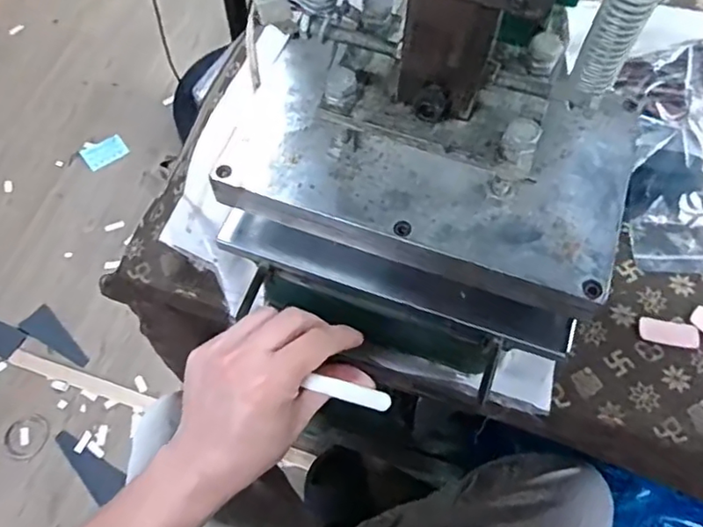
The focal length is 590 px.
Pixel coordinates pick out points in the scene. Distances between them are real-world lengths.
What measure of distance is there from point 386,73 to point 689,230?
34.8cm

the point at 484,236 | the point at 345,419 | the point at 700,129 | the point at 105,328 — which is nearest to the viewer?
the point at 484,236

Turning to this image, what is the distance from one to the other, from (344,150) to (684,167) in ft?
1.10

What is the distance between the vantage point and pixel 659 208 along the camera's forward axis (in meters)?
0.56

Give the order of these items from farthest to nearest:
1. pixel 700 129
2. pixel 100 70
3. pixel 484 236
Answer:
pixel 100 70 > pixel 700 129 > pixel 484 236

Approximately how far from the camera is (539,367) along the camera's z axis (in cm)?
49.0

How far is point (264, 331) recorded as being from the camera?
0.39 m

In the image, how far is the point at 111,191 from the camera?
1.46m

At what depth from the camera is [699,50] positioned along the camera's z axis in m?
0.58

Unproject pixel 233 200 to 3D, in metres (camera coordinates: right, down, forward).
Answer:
(-0.088, -0.047, 0.438)

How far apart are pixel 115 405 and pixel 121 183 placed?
0.56m

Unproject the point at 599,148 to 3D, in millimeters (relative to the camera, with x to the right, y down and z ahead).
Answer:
(181, -84, 429)

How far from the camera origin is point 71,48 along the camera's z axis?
1655mm

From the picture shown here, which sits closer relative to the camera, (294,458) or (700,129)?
(700,129)

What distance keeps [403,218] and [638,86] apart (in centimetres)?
32.5

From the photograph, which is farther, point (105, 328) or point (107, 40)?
point (107, 40)

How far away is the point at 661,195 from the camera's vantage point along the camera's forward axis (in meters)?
0.55

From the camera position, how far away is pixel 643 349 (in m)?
0.51

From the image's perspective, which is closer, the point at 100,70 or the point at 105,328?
the point at 105,328

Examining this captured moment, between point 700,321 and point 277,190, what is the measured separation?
387 millimetres

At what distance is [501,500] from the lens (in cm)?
70.5

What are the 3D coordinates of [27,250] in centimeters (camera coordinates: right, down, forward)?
(-73.5, -2.9, 134.2)

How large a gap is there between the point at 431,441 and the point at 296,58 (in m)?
0.83
